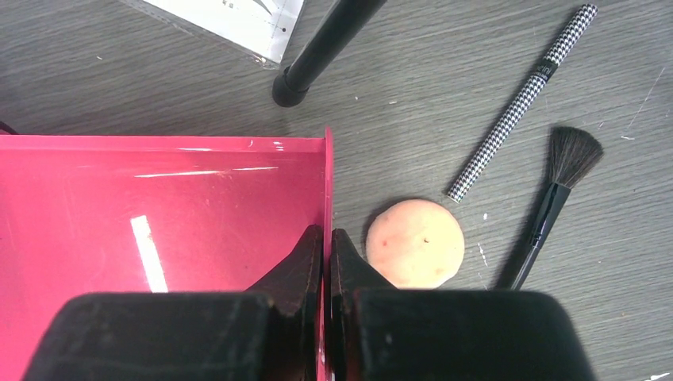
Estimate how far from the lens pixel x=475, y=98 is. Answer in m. 0.203 metres
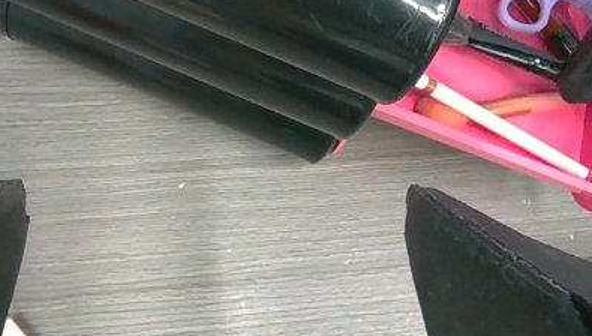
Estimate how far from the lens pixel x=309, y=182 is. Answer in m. 0.386 metres
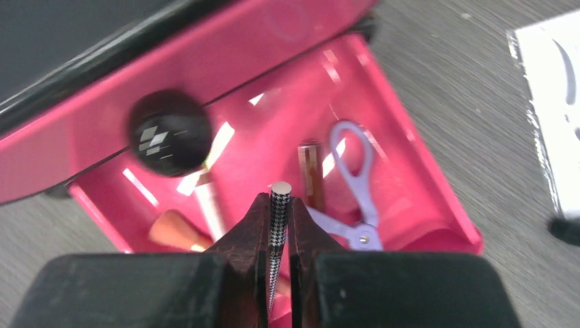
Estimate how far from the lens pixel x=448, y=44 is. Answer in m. 0.234 metres
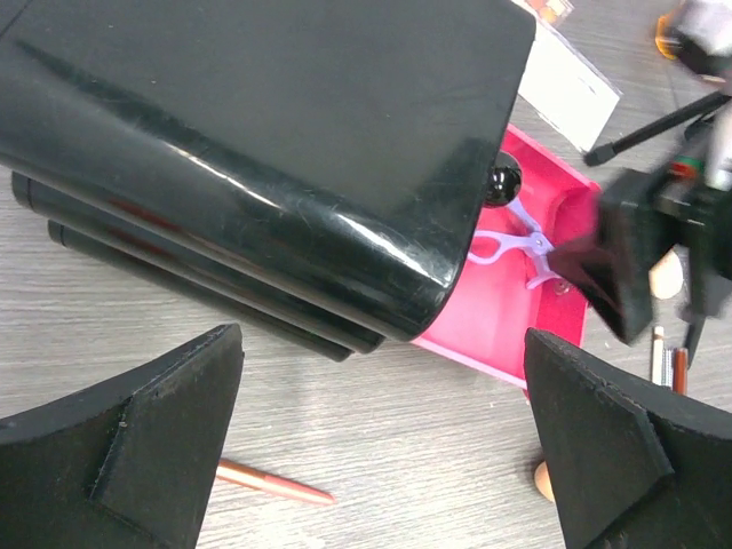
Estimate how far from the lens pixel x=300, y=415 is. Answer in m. 0.346 metres
